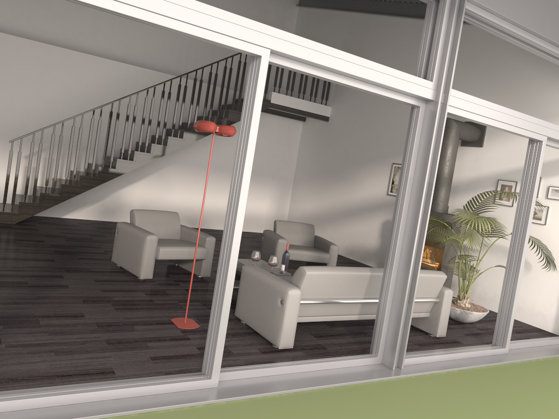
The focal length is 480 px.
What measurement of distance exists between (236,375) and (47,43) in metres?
8.31

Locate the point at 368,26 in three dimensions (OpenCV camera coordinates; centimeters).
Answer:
(178, -330, 971)

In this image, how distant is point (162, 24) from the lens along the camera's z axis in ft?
8.80

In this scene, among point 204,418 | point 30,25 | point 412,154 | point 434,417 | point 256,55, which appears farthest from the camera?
point 30,25

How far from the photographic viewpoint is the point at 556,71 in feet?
21.0

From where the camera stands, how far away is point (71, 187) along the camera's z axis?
7.91 metres

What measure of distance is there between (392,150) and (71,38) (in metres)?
6.54

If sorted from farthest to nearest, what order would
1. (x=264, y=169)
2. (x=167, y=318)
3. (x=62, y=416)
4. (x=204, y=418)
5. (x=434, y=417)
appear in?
(x=264, y=169) → (x=167, y=318) → (x=434, y=417) → (x=204, y=418) → (x=62, y=416)

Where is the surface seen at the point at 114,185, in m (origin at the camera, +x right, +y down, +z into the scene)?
(-3.14, -0.11, 9.23)

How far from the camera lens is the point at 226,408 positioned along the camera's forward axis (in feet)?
9.62

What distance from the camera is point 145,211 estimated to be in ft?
20.0

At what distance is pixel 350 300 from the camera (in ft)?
14.3

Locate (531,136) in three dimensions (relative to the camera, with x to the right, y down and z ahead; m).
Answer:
(2.41, -0.52, 4.62)

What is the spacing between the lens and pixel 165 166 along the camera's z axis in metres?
9.70

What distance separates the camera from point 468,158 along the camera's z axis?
24.2 ft

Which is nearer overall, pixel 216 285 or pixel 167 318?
pixel 216 285

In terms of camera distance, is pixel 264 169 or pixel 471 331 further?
pixel 264 169

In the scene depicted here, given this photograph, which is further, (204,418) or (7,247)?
(7,247)

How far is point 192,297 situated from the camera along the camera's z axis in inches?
202

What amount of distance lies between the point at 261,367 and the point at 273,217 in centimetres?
780

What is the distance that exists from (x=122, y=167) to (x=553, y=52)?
653 centimetres

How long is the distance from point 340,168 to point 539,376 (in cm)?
604

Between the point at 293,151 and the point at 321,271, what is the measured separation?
7.34m
